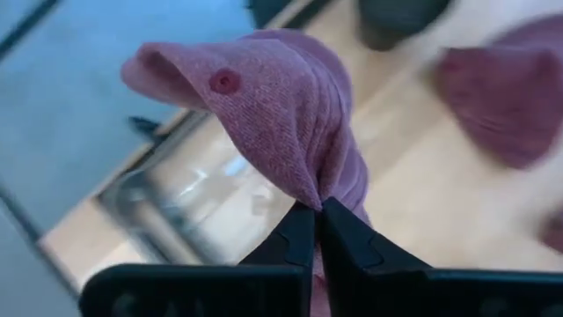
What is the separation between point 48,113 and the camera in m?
1.300

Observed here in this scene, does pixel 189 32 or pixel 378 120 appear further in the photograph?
pixel 189 32

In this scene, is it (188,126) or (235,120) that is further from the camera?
(188,126)

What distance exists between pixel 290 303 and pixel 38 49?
1.810 m

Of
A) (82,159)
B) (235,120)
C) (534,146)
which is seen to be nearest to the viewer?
(235,120)

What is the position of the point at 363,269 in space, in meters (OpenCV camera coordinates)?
(0.016, 0.022, 0.058)

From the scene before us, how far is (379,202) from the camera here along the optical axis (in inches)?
16.22

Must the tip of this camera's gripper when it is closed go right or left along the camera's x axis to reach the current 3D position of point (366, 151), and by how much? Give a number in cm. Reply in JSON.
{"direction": "right", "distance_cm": 11.1}

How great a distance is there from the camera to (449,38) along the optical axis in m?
0.424

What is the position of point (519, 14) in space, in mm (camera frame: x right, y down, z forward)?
(351, -218, 421)

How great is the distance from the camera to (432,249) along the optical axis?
0.404 metres

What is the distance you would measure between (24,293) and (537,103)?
1773 millimetres

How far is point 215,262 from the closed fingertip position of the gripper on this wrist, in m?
0.347

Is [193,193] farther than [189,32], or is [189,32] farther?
[189,32]

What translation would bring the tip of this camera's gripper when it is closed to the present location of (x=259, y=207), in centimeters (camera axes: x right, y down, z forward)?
(-4.7, 4.9, 30.7)

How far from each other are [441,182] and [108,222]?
48.6 cm

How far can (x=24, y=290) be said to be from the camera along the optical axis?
3.922ft

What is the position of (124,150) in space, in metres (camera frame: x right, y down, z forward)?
(-0.717, -0.048, 1.271)

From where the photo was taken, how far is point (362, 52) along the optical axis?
428 mm

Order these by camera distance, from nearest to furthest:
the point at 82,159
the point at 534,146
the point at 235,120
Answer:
the point at 235,120, the point at 534,146, the point at 82,159

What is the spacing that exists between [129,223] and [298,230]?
0.409m

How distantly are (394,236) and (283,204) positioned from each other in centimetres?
16.6

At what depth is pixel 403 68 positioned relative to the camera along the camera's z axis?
424mm

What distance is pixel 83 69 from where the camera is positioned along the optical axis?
51.55 inches

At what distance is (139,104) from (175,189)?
103.9 centimetres

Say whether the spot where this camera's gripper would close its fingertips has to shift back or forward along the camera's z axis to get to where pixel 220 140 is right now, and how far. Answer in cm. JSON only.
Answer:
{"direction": "forward", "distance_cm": 31.6}

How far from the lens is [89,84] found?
130.3 centimetres
